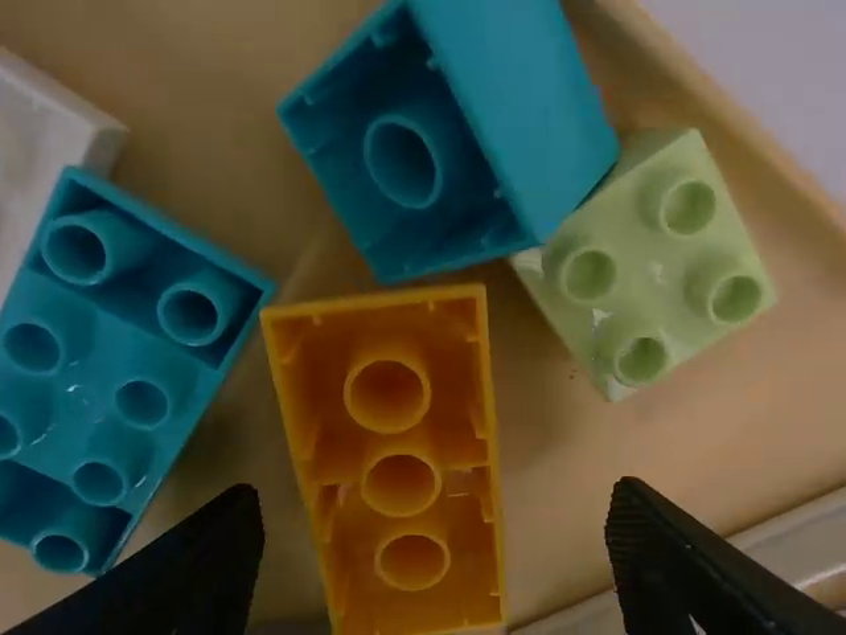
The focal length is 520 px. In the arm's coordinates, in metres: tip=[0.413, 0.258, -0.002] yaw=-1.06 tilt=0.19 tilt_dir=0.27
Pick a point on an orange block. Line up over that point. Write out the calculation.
Orange block: at (463, 581)
Where the gripper would land: (437, 510)
Error right in the picture ≈ 0.004 m
Error up in the picture ≈ -0.013 m
Picture right, in the arm's axes = (cos(yaw), sin(yaw)) = (cos(-1.06), sin(-1.06)) = (0.489, -0.872)
Picture up, in the arm's axes = (-sin(yaw), cos(yaw)) = (0.872, 0.489)
Move = error right × picture right + error up × picture up = 0.004 × (0.489, -0.872) + (-0.013) × (0.872, 0.489) = (-0.009, -0.010) m
Goal = tip + move = (0.413, 0.258) + (-0.009, -0.010) = (0.404, 0.248) m
Length of the move = √((-0.009)² + (-0.010)²) = 0.013 m
Already lined up (within 0.02 m)? 0.013 < 0.02, so yes
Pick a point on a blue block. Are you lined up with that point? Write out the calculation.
Blue block: at (529, 106)
Where the gripper would land: (437, 510)
Error right in the picture ≈ 0.011 m
Error up in the picture ≈ 0.067 m
Picture right, in the arm's axes = (cos(yaw), sin(yaw)) = (cos(-1.06), sin(-1.06)) = (0.489, -0.872)
Picture up, in the arm's axes = (-sin(yaw), cos(yaw)) = (0.872, 0.489)
Move = error right × picture right + error up × picture up = 0.011 × (0.489, -0.872) + 0.067 × (0.872, 0.489) = (0.064, 0.023) m
Goal = tip + move = (0.413, 0.258) + (0.064, 0.023) = (0.477, 0.281) m
Length of the move = √(0.064² + 0.023²) = 0.068 m
Lined up (within 0.02 m)? 0.068 ≥ 0.02, so no
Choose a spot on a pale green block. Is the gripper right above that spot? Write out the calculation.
Pale green block: at (660, 270)
Where the gripper would land: (437, 510)
Error right in the picture ≈ 0.032 m
Error up in the picture ≈ 0.045 m
Picture right, in the arm's axes = (cos(yaw), sin(yaw)) = (cos(-1.06), sin(-1.06)) = (0.489, -0.872)
Picture up, in the arm's axes = (-sin(yaw), cos(yaw)) = (0.872, 0.489)
Move = error right × picture right + error up × picture up = 0.032 × (0.489, -0.872) + 0.045 × (0.872, 0.489) = (0.055, -0.006) m
Goal = tip + move = (0.413, 0.258) + (0.055, -0.006) = (0.468, 0.252) m
Length of the move = √(0.055² + (-0.006)²) = 0.055 m
Lined up (within 0.02 m)? 0.055 ≥ 0.02, so no
